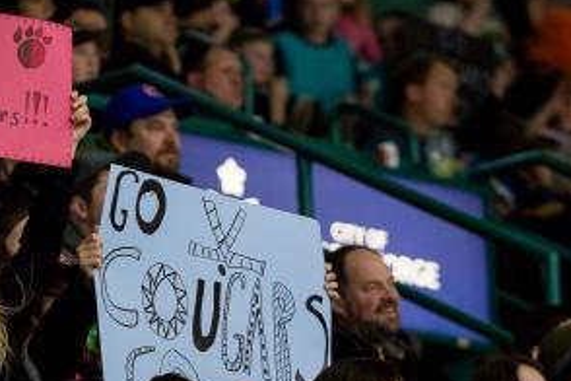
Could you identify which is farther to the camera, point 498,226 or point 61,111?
point 498,226

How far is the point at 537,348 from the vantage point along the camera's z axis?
647 inches

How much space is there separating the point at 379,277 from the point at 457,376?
4.78 m

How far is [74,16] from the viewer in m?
20.0

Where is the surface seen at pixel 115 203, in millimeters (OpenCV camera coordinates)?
(-496, 37, 13740)

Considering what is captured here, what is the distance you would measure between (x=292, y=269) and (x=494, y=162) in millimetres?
6704

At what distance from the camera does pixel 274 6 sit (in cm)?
2478

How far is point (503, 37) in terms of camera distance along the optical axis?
2665cm

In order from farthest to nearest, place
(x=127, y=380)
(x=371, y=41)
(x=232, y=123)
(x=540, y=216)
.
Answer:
(x=371, y=41)
(x=540, y=216)
(x=232, y=123)
(x=127, y=380)

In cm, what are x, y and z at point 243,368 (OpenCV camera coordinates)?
(-13, 53, 1413)

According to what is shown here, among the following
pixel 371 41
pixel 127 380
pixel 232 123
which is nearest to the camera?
pixel 127 380

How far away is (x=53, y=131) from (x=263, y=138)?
5096 millimetres

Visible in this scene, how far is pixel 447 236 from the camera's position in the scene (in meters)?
21.1

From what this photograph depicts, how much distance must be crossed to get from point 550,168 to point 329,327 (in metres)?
6.71

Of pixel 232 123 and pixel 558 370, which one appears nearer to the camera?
pixel 558 370

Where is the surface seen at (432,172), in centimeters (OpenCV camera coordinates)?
(69, -9, 2226)

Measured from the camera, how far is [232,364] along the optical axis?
14090 mm

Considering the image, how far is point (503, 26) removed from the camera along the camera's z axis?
26.9m

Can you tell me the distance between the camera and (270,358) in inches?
565

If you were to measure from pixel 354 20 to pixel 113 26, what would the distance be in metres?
4.04

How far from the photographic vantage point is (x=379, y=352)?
52.0ft

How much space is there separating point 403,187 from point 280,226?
168 inches

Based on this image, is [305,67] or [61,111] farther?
[305,67]
